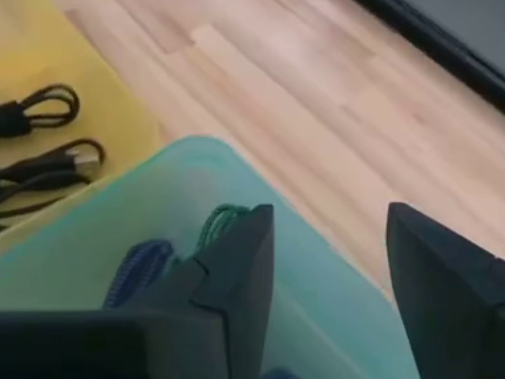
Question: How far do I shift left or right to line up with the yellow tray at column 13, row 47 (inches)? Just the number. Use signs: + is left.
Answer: 8.0

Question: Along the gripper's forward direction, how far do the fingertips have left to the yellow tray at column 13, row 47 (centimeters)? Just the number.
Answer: 20.3

